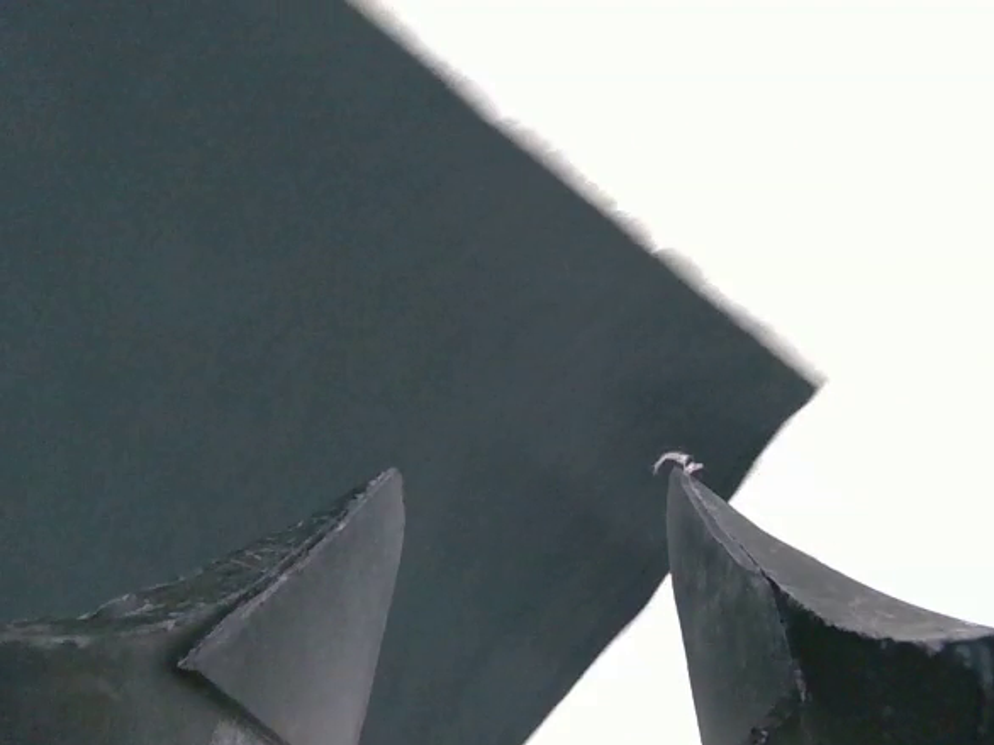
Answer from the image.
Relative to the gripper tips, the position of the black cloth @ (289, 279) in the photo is higher.
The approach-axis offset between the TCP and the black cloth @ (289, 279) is 12.2 centimeters.
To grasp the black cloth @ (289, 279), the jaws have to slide left.
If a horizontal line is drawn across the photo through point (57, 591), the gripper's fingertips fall above it.
